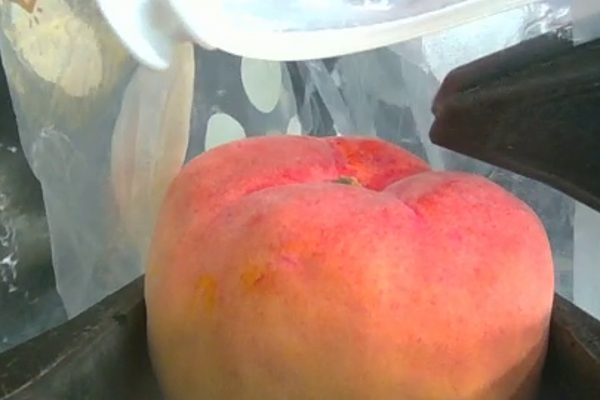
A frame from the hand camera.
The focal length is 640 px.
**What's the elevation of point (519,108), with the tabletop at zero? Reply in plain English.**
Point (519,108) is 242 millimetres above the tabletop.

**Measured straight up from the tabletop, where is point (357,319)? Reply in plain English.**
Relative to the tabletop, the height of point (357,319) is 239 millimetres.

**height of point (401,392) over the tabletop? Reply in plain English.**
Relative to the tabletop, the height of point (401,392) is 244 millimetres.

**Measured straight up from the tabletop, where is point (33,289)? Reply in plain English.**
Relative to the tabletop, the height of point (33,289) is 0 millimetres.

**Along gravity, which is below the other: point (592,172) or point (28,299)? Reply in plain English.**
Of point (592,172) and point (28,299), point (28,299) is lower.

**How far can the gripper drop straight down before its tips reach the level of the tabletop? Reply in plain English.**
To bring its tips level with the tabletop, the hand must descend 203 millimetres.

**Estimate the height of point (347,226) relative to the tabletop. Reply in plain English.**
Measured up from the tabletop, point (347,226) is at 234 millimetres.

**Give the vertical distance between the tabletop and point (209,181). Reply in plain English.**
Point (209,181) is 205 millimetres above the tabletop.

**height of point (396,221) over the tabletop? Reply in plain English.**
Relative to the tabletop, the height of point (396,221) is 238 millimetres.

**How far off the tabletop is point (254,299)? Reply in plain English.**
Point (254,299) is 226 millimetres above the tabletop.

